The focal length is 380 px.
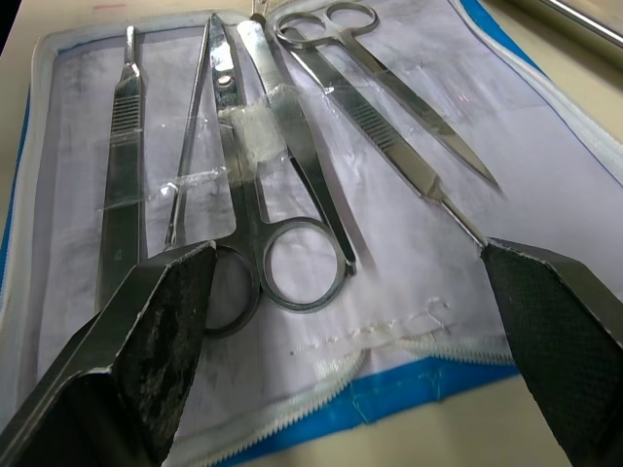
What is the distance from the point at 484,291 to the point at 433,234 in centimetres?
1.8

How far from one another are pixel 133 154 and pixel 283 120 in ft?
0.154

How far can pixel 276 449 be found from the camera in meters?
0.076

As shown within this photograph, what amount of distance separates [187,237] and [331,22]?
0.352 feet

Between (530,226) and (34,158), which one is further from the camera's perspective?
(34,158)

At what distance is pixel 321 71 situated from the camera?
0.135m

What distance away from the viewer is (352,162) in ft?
0.367

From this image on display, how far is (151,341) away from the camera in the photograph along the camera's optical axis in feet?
0.207

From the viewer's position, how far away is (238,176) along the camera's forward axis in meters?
0.109

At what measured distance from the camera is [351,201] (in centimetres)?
10.4

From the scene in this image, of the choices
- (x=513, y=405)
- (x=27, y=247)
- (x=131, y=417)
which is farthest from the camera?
(x=27, y=247)

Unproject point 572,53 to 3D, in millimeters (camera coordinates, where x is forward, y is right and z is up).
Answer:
(136, 95, 64)

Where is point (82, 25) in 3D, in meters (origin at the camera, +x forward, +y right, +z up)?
(0.161, -0.098, 0.088)

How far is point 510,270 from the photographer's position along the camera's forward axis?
84 mm

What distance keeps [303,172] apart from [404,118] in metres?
0.039

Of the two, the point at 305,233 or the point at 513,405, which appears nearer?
the point at 513,405

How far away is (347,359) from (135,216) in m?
0.067

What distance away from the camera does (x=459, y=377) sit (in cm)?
8.2

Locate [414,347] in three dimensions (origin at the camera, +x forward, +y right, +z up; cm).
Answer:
(8.3, 2.2, -2.5)

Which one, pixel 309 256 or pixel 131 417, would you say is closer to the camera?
pixel 131 417

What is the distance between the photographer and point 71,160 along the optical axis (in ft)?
0.376

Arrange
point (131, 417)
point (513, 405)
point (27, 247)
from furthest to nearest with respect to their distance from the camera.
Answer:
1. point (27, 247)
2. point (513, 405)
3. point (131, 417)

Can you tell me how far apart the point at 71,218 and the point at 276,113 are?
2.64 inches
